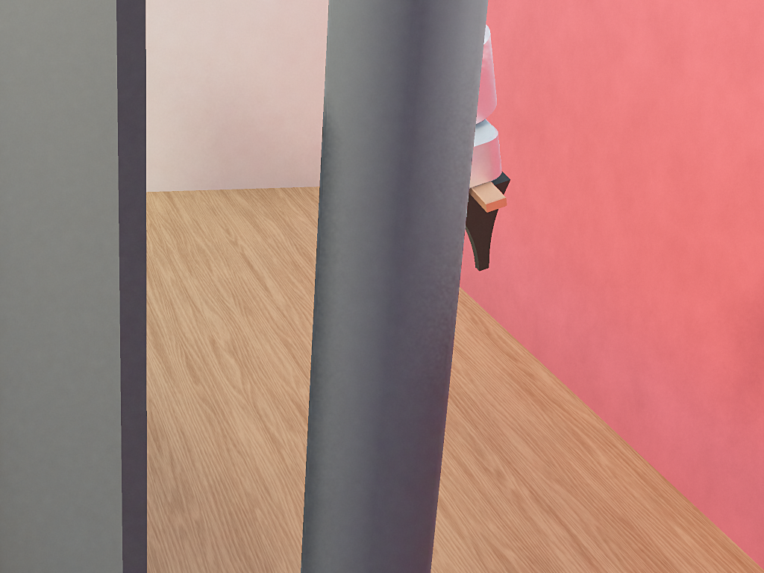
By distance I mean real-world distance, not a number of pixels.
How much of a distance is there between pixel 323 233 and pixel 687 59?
84.4 cm

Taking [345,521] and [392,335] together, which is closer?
[392,335]

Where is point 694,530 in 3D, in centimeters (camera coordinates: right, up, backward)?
(24.3, -18.9, -90.6)

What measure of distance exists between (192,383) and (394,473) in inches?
29.46

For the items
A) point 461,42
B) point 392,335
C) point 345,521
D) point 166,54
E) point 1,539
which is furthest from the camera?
point 166,54

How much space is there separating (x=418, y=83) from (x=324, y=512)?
14.0cm

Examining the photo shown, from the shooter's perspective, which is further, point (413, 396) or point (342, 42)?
point (413, 396)

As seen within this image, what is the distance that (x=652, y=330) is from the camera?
1.182 m

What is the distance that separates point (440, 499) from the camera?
3.024 feet

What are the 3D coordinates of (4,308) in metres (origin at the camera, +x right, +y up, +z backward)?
(-0.165, -0.010, -0.510)

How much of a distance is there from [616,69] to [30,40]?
2.968 feet

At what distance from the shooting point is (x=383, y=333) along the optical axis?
0.336 m

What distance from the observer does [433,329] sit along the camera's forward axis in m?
0.342

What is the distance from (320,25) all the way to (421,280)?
52.61 inches

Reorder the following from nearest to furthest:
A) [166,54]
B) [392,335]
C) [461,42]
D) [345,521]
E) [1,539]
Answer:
[461,42], [392,335], [345,521], [1,539], [166,54]

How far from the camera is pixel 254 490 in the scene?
91.5 centimetres

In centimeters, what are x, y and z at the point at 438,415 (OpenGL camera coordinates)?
(1.7, -4.0, -35.8)

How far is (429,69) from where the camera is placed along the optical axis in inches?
12.12

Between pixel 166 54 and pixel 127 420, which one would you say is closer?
pixel 127 420

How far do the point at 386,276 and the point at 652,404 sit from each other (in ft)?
2.992

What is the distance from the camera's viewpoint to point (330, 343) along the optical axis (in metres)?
0.345

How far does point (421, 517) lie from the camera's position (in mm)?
369

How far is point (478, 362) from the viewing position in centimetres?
116.8
